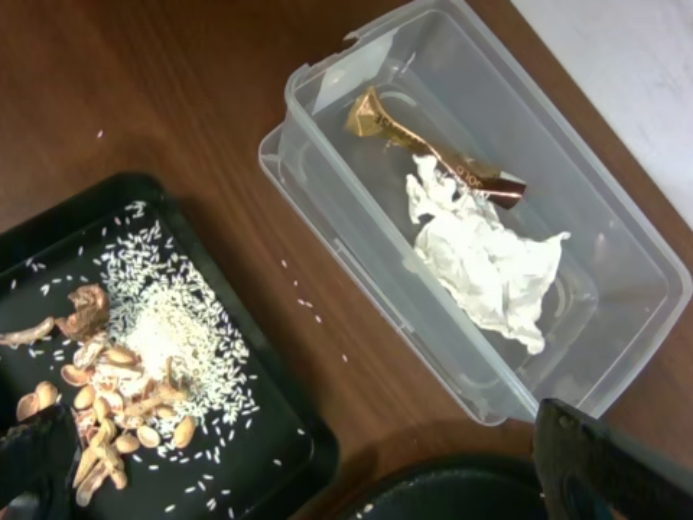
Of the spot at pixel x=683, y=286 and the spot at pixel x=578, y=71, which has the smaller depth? the spot at pixel x=683, y=286
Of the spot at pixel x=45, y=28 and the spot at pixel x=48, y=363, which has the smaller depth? the spot at pixel x=48, y=363
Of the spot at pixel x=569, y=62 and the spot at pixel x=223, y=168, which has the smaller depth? the spot at pixel x=223, y=168
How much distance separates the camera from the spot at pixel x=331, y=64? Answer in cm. about 34.0 centimeters
